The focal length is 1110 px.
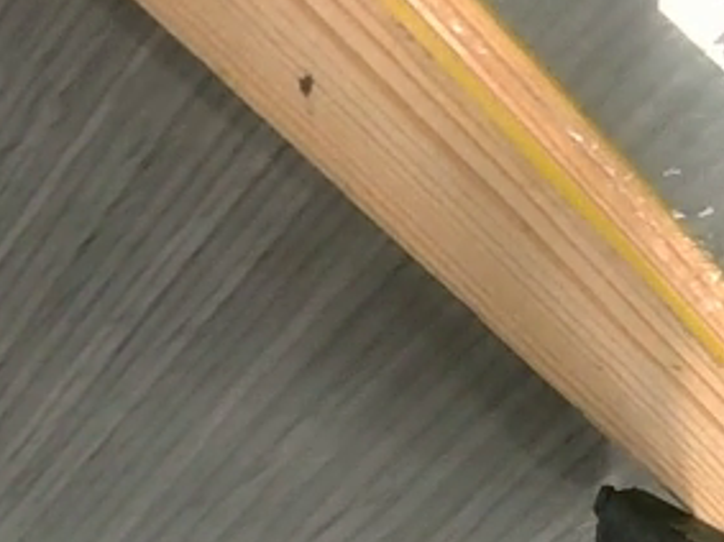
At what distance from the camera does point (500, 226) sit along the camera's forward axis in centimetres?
12.0

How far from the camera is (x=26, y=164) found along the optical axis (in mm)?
125

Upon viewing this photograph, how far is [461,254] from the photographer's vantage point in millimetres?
121

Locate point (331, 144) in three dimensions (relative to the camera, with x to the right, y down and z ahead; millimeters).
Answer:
(-3, -13, 115)

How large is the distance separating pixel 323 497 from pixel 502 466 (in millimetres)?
25

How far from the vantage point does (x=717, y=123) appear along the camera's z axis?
5.05 inches

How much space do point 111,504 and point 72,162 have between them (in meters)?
0.05

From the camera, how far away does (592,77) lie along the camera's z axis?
125 millimetres

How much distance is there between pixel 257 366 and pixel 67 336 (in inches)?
0.95

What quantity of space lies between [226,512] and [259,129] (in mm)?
57

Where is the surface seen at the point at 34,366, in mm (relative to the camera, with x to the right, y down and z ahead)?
(-42, 12, 138)

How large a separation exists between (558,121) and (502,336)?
0.97 inches

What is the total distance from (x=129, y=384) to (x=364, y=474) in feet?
0.11

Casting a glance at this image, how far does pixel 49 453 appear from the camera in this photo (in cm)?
14.5

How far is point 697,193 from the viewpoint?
132 mm

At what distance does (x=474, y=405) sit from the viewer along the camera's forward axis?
0.477 feet

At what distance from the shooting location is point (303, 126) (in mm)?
115

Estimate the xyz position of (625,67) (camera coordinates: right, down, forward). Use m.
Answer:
(0.028, -0.022, 0.124)
